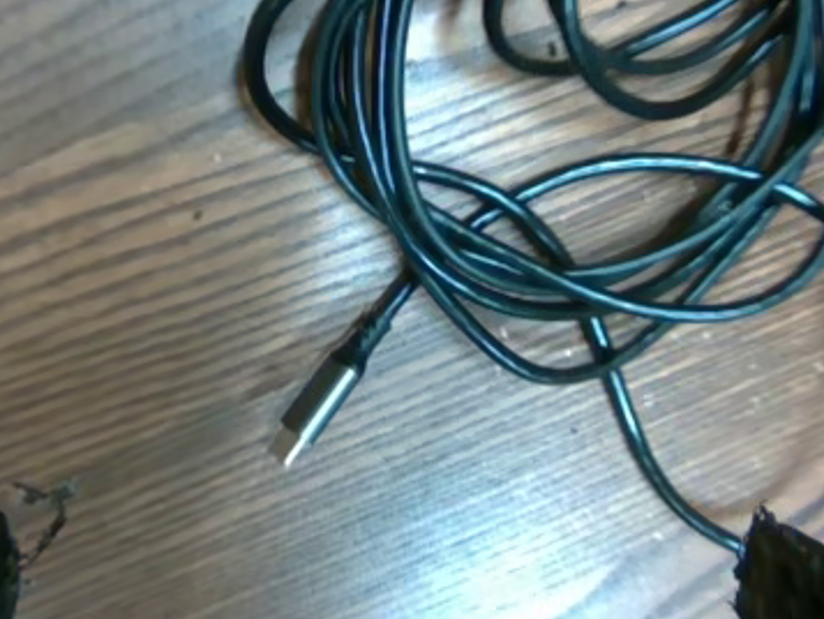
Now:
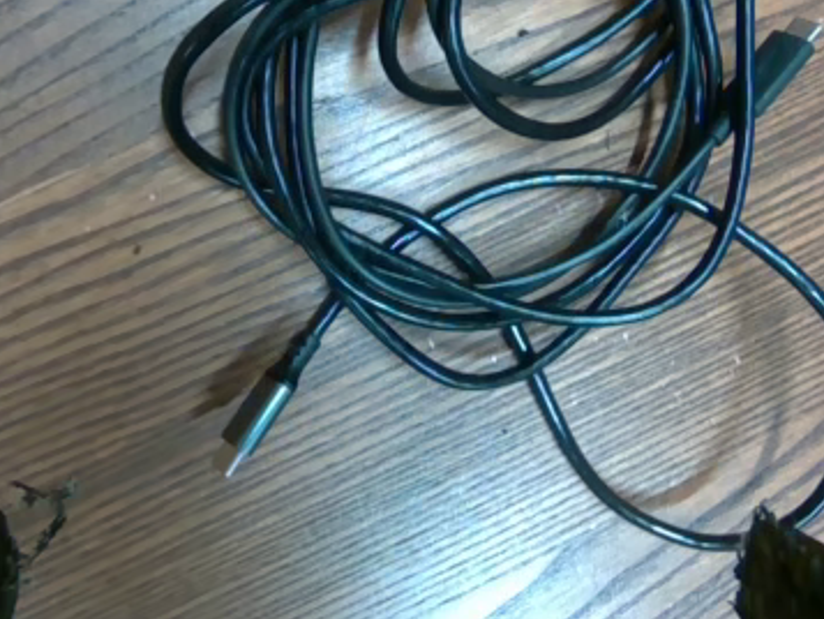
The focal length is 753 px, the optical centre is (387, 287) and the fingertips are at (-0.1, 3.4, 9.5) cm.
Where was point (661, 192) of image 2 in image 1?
[764, 182]
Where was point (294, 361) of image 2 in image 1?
[362, 344]
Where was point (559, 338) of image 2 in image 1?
[642, 333]
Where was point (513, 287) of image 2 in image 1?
[601, 276]
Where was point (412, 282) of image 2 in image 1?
[493, 265]
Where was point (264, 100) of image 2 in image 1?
[353, 57]
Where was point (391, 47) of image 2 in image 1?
[497, 6]
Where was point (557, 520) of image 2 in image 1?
[621, 528]
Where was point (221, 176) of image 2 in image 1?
[297, 139]
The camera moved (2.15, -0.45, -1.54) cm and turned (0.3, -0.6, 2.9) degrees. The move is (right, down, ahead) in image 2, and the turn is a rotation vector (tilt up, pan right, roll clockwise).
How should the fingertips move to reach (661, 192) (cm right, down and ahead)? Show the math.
Same point in image 1: (764, 182)
Lens distortion: small
With the camera's turn undone = (764, 182) rotated by (-0.3, 0.6, -2.9) degrees = (768, 166)
Disparity in x = 768 - 661 = 107 px
Pixels from centre = 768 - 387 = 381 px
Depth = (focal length * move right - pixels from centre * move ahead) / disparity = (753 * 2.15 - 381 * (-1.54)) / 107 = (1618.95 - (-586.74)) / 107 = 2205.69 / 107 = 20.6 cm
Right of the camera = (x - centre x) * depth / focal length = (661 - 387) * 20.6 / 753 = 7.5 cm
Down from the camera = (y - centre y) * depth / focal length = (192 - 287) * 20.6 / 753 = -2.6 cm
Offset = (right, down, depth) - fingertips = (7.5, -2.6, 20.6) - (-0.1, 3.4, 9.5) = (7.6, -6.0, 11.1) cm
Between the fingers? no
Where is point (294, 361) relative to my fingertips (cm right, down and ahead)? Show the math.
Same point in image 1: (362, 344)
Lens distortion: small
With the camera's turn undone = (362, 344) rotated by (-0.3, 0.6, -2.9) degrees = (373, 349)
Disparity in x = 373 - 294 = 79 px
Pixels from centre = 373 - 387 = -14 px
Depth = (focal length * move right - pixels from centre * move ahead) / disparity = (753 * 2.15 - (-14) * (-1.54)) / 79 = (1618.95 - 21.56) / 79 = 1597.39 / 79 = 20.2 cm
Right of the camera = (x - centre x) * depth / focal length = (294 - 387) * 20.2 / 753 = -2.5 cm
Down from the camera = (y - centre y) * depth / focal length = (361 - 287) * 20.2 / 753 = 2.0 cm
Offset = (right, down, depth) - fingertips = (-2.5, 2.0, 20.2) - (-0.1, 3.4, 9.5) = (-2.4, -1.4, 10.7) cm
Between the fingers? no
